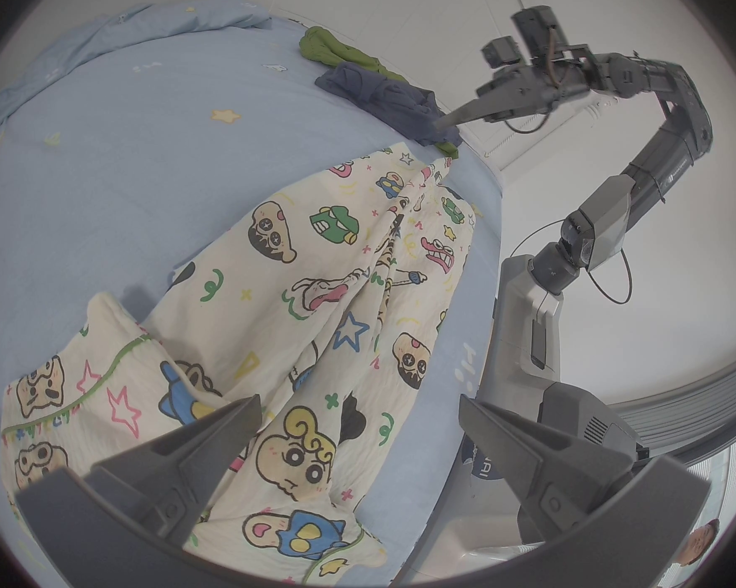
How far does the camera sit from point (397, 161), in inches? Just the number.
11.3
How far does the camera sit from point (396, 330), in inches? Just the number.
6.4
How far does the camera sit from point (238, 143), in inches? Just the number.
6.7
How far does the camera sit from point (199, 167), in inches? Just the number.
5.6
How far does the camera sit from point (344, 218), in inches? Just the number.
7.7
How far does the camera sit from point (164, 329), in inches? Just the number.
3.6
